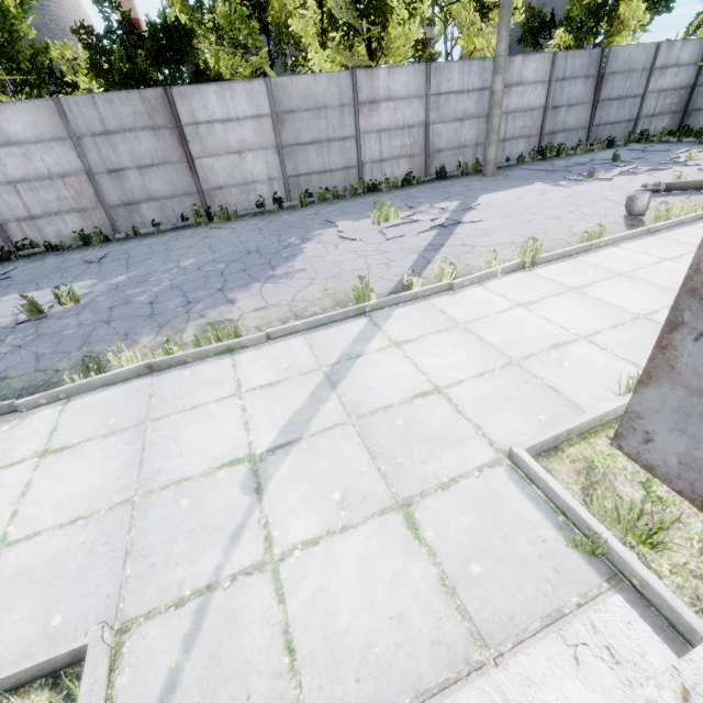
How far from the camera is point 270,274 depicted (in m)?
7.19

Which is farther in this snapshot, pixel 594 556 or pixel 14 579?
pixel 14 579

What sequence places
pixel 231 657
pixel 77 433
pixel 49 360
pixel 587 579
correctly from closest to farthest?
1. pixel 231 657
2. pixel 587 579
3. pixel 77 433
4. pixel 49 360

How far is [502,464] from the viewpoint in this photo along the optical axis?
115 inches

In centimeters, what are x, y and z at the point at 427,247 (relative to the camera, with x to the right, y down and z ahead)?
(163, -222, 752)

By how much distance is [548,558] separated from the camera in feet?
7.50

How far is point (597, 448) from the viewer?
294 cm

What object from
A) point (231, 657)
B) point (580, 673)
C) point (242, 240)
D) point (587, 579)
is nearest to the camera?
point (580, 673)

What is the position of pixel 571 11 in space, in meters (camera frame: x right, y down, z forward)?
(12.76, -19.69, 20.36)

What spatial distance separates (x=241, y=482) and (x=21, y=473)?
2.25m

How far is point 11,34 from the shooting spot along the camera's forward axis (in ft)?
31.6

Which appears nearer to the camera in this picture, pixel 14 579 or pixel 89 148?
pixel 14 579

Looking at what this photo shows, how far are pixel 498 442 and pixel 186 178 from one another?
41.1 ft

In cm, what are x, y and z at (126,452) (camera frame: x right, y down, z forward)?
(-222, 99, 347)

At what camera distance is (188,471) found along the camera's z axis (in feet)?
10.5

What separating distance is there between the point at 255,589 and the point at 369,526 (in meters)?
0.86

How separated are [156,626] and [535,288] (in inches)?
231

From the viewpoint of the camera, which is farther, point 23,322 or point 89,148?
point 89,148

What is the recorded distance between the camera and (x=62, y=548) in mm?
2697

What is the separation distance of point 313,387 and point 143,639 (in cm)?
245

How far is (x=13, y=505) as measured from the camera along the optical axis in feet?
10.1

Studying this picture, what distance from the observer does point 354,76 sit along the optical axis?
11625 millimetres

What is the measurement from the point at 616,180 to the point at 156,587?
1438 cm
